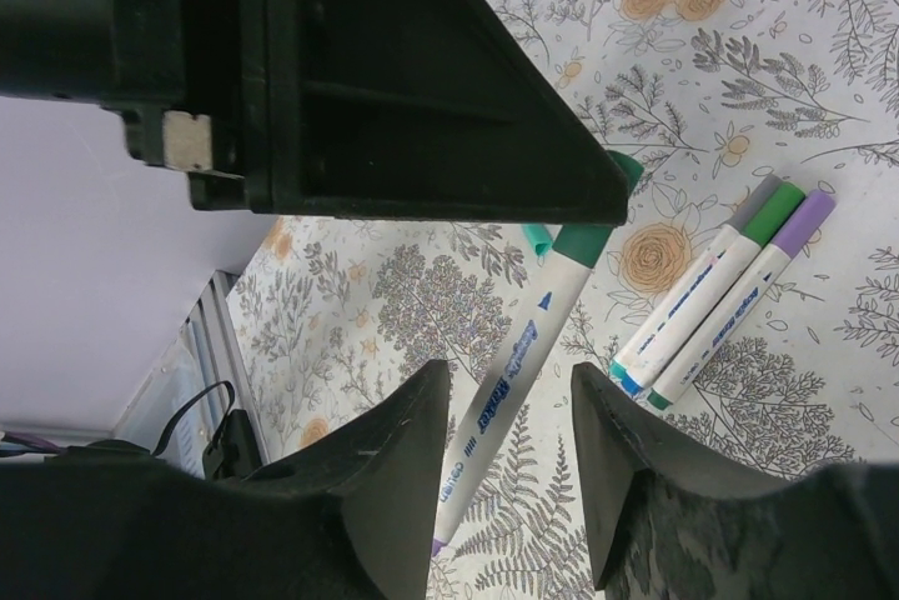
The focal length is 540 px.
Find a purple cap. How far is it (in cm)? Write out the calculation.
Position in the image: (810, 213)
Opposite edges: (782, 249), (826, 194)
Size in pixels = √((826 − 782)² + (249 − 194)²) = 70 px
True size ≈ 3.1 cm
Depth = focal length × true size ÷ size in pixels = 540 × 3.1 ÷ 70 = 23.9 cm
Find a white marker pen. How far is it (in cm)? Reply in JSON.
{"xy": [744, 213], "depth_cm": 25.6}
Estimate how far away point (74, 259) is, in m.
0.549
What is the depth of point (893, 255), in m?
0.223
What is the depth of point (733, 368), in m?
0.250
